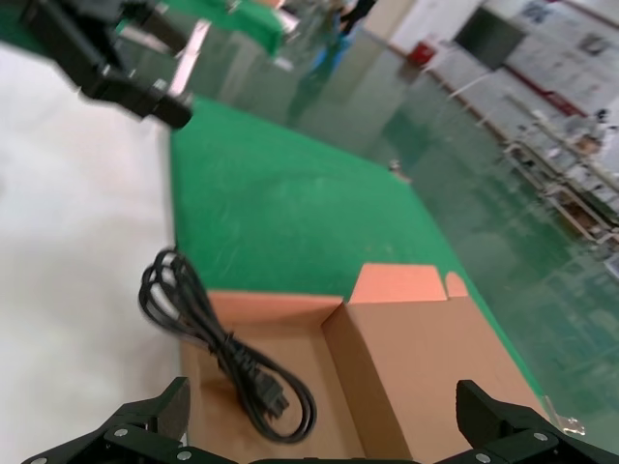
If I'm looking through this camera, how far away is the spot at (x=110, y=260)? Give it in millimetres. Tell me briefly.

The depth of the spot at (x=110, y=260) is 386 mm.

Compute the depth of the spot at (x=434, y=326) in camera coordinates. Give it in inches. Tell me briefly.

The range from the camera to the spot at (x=434, y=326) is 18.7 in.

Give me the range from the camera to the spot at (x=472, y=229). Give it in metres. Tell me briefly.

The camera is separated from the spot at (x=472, y=229) by 3.191 m.

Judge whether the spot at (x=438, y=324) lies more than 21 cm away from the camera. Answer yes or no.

Yes.

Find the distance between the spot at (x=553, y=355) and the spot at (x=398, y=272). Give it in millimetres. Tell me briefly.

From the spot at (x=553, y=355) to the spot at (x=398, y=272) it is 2512 mm.

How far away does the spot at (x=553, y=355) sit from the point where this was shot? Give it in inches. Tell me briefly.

Along the camera's viewing axis, the spot at (x=553, y=355) is 94.9 in out.

